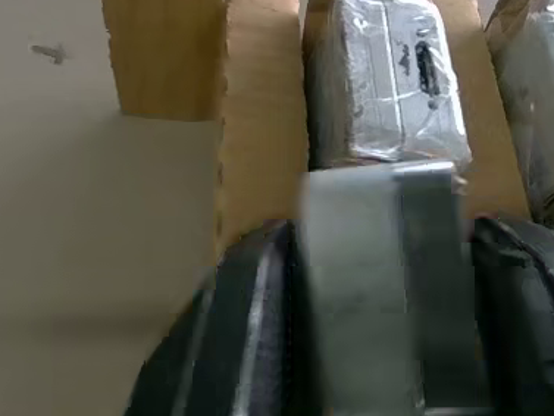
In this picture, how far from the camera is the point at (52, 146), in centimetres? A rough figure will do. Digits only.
15
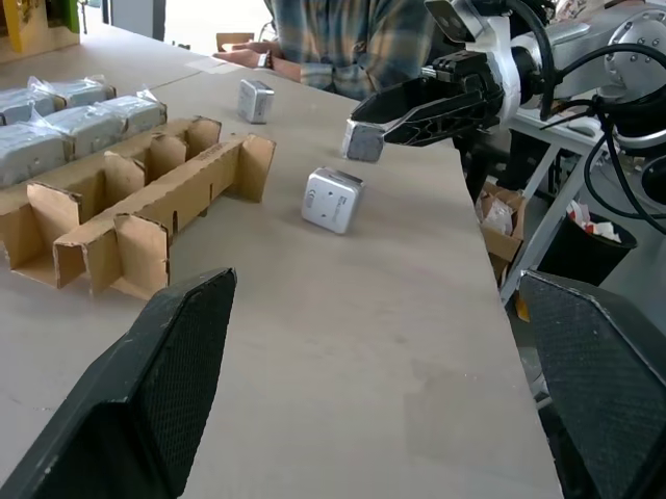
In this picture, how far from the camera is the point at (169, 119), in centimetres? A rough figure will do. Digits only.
42
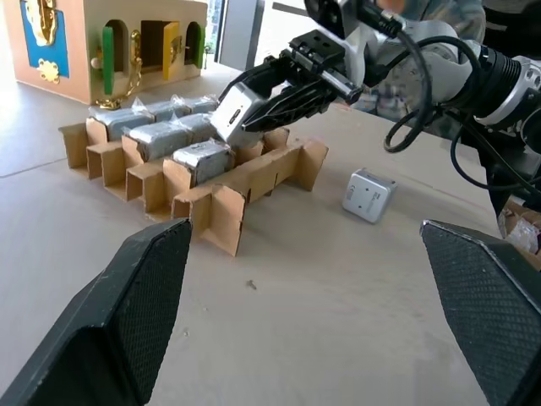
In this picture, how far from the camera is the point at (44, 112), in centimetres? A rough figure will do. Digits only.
37
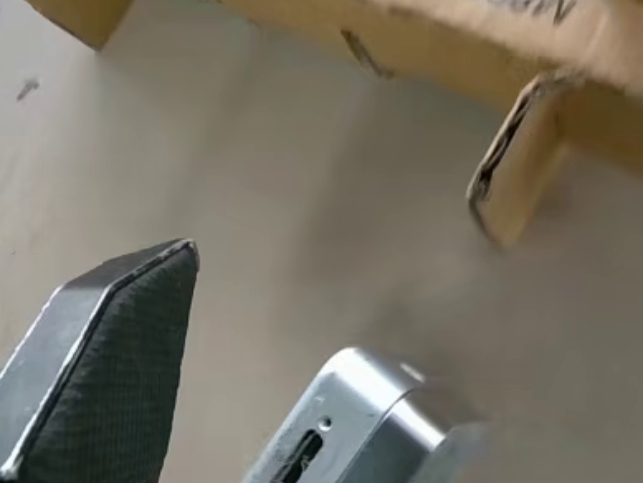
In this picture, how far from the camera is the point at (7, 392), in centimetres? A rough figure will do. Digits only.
6
